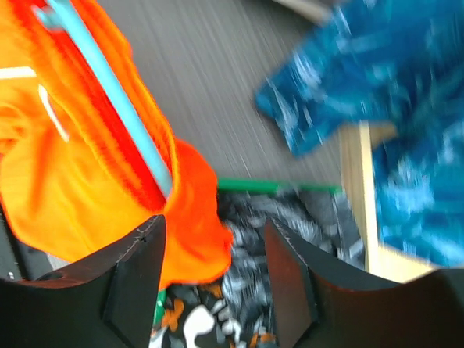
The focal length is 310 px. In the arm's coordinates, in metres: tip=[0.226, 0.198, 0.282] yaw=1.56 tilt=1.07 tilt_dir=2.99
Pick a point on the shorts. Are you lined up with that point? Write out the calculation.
Shorts: pixel (71, 164)
Spot straight below the gripper: (165, 235)
Offset right in the image ~ -0.117 m
Offset up in the image ~ 0.080 m
Image right, in the arm's axes = (cos(yaw), sin(yaw)) = (cos(1.56), sin(1.56)) = (0.011, 1.000)
Image up, in the arm's axes = (-sin(yaw), cos(yaw)) = (-1.000, 0.011)
Move = offset right * image right + offset up * image up = -0.117 * (0.011, 1.000) + 0.080 * (-1.000, 0.011) = (-0.081, -0.116) m
Target = tip + move = (0.226, 0.198) + (-0.081, -0.116) = (0.145, 0.082) m
Distance to move = sqrt((-0.081)**2 + (-0.116)**2) = 0.141 m
Lined up (within 0.02 m)? 0.141 >= 0.02, so no
